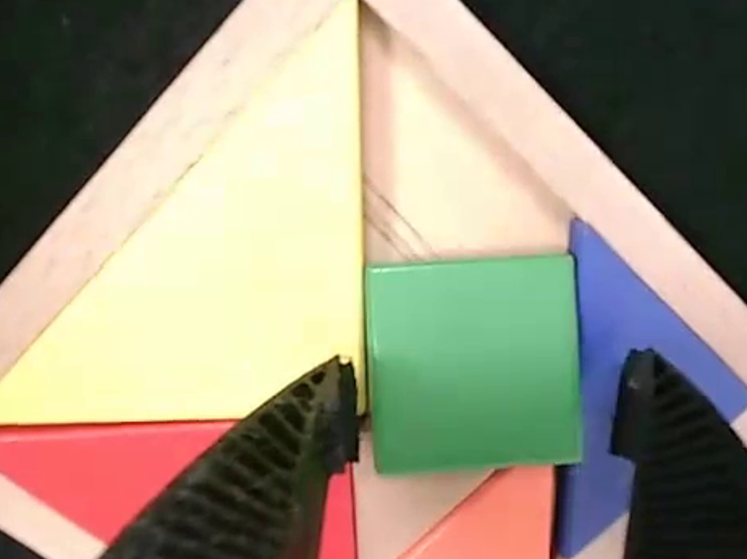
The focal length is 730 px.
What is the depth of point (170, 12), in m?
0.12
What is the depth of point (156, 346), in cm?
12.4
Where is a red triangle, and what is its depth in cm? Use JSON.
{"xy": [96, 474], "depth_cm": 13.1}
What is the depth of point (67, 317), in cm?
12.2
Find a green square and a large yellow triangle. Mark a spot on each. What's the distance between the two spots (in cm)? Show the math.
Green square: pixel (472, 341), depth ≈ 12.5 cm
Large yellow triangle: pixel (232, 293), depth ≈ 12.3 cm
Offset in the image plane ≈ 4.1 cm
Depth offset = 12.5 - 12.3 = 0.2 cm
Total distance = √(offset in the image plane² + depth offset²) = √(4.1² + 0.2²) = 4.1 cm
